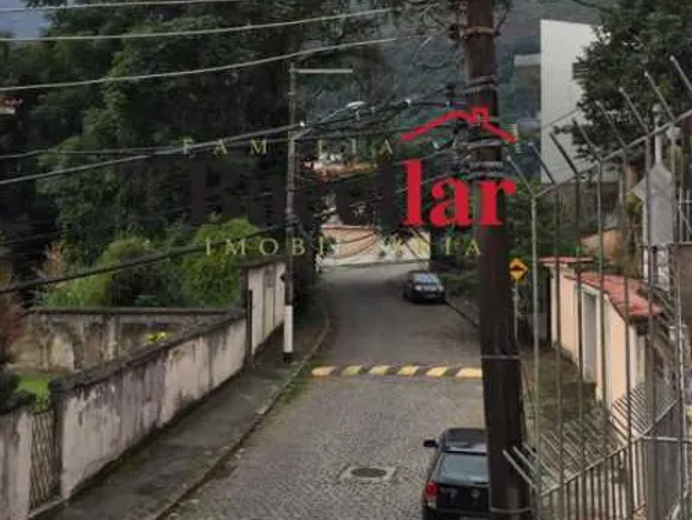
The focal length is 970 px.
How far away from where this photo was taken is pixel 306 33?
30.4 metres

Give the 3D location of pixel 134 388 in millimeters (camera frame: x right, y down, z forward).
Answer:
(-3475, 2093, 16188)

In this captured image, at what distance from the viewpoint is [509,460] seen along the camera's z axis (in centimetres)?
715

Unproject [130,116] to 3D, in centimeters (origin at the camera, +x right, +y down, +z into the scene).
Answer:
(-654, -435, 2927)

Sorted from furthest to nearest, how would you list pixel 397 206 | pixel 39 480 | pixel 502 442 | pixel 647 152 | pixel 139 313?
pixel 397 206 > pixel 139 313 > pixel 39 480 > pixel 502 442 > pixel 647 152

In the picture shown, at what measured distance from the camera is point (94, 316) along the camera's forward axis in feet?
77.4

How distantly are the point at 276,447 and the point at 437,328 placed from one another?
15.7 metres

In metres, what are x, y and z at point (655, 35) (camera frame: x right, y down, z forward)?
(10.62, -7.71, 32.91)

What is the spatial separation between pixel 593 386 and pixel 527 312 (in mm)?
5806

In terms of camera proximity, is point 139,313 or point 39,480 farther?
point 139,313

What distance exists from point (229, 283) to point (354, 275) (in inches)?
1121

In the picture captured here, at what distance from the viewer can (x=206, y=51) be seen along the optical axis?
2835 centimetres

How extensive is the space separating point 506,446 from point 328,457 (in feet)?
31.2

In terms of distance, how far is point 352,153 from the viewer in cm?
2790

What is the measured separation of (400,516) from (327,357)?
44.6 ft

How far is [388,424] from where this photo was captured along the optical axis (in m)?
18.8

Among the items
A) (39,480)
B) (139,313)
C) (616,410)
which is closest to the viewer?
(616,410)

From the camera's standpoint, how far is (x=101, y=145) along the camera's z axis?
2992 centimetres

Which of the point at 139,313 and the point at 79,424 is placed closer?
the point at 79,424

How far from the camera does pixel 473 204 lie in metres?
7.62

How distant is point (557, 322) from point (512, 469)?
1188mm

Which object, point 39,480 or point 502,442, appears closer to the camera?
point 502,442

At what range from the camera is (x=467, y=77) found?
24.4 feet
